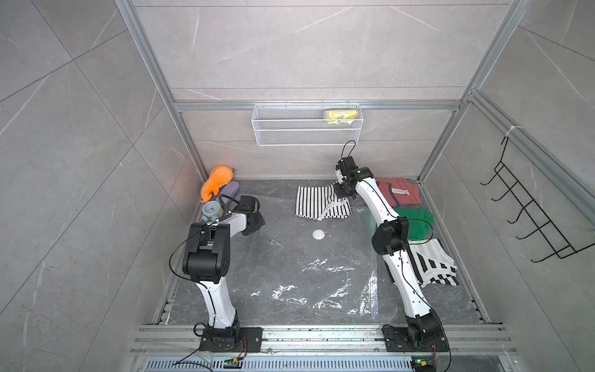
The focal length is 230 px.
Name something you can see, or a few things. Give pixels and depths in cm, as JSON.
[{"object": "black wire hook rack", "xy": [527, 203], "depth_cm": 68.6}]
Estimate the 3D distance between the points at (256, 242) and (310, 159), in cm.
50.2
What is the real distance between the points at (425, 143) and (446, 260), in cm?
55.6
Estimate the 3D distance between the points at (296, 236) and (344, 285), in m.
0.296
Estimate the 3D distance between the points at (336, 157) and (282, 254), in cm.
55.7
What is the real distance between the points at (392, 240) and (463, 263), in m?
0.496
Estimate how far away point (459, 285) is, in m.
0.864
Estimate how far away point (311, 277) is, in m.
0.888
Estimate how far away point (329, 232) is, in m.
1.016
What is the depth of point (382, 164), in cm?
120.1
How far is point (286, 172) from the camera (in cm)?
124.2
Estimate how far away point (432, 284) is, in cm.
86.5
